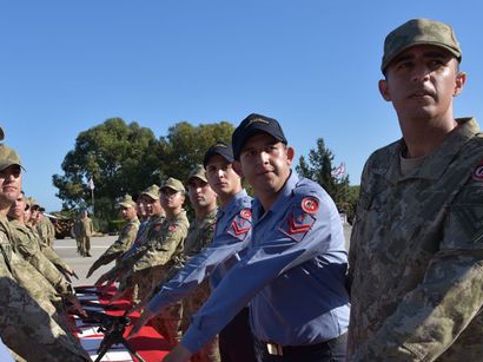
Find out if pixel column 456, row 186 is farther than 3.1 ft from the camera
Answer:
yes
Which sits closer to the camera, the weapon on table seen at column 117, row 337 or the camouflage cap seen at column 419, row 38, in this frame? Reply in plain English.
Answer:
The camouflage cap is closer to the camera.
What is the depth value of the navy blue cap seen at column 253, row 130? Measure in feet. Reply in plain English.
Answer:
Looks like 7.6 ft.
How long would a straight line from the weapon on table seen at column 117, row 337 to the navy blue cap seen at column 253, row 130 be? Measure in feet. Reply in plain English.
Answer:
It comes to 3.5 ft.
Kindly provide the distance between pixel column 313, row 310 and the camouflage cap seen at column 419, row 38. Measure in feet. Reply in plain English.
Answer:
My estimate is 3.1 ft.
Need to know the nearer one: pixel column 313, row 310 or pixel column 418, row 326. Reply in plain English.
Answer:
That's pixel column 418, row 326.
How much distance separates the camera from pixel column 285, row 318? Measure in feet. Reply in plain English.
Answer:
Its depth is about 7.0 ft.
